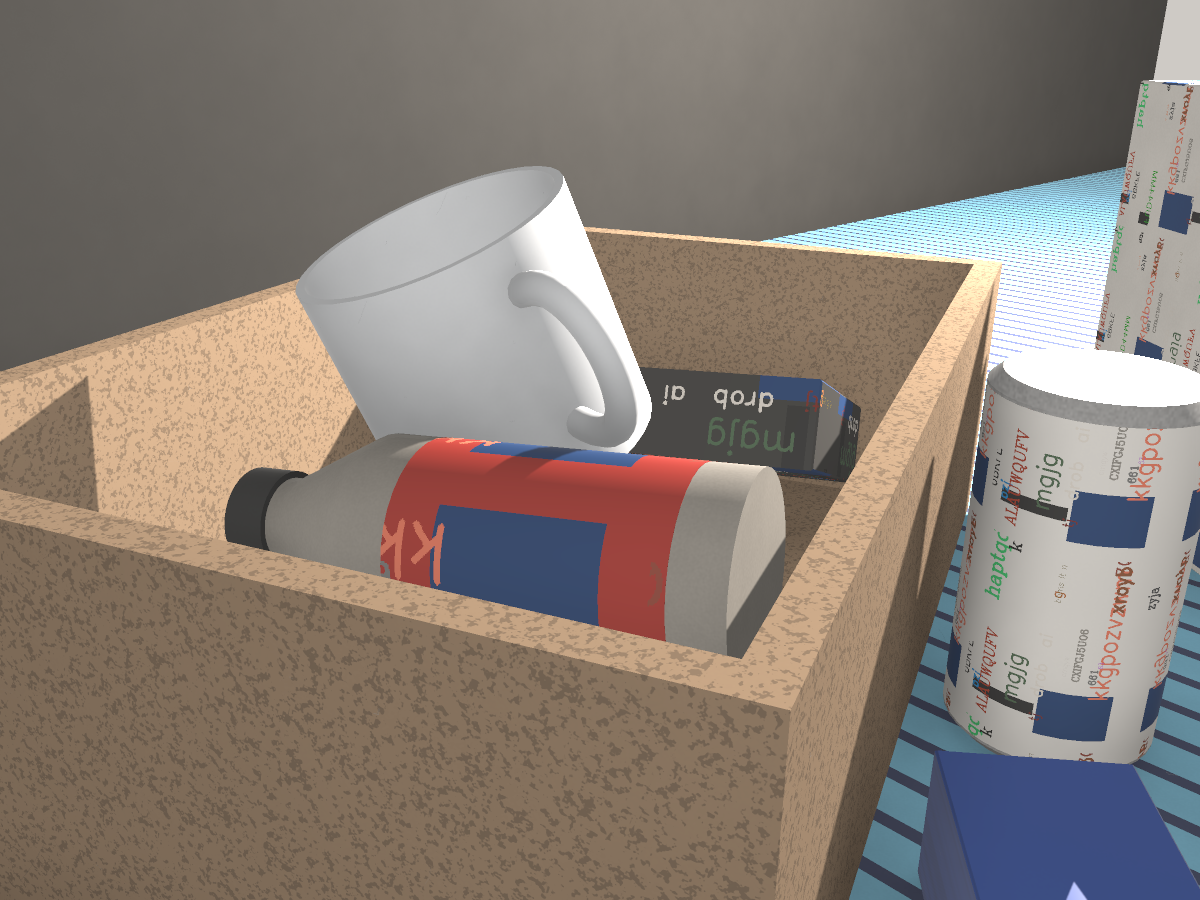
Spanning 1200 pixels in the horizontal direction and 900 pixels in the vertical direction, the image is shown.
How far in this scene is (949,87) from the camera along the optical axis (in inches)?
54.42

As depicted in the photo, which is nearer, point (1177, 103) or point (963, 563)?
point (963, 563)

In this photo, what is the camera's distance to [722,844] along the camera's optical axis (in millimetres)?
185

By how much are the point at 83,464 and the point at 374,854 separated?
0.628 ft

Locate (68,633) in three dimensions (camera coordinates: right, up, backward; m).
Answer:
(-0.114, -0.039, -0.237)

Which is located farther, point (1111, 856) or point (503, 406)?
point (503, 406)

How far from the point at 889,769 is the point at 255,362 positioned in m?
0.268

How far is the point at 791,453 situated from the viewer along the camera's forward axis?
0.426m

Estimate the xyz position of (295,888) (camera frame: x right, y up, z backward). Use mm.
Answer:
(-65, -93, -235)

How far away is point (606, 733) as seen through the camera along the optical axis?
0.187 meters

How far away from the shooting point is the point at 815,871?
226 mm

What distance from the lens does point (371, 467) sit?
0.298m

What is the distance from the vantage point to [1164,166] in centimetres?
48.7

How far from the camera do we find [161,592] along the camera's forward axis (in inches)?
8.70

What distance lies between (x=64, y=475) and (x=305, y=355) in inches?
4.76

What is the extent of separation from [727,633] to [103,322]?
593 millimetres

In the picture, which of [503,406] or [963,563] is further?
[963,563]
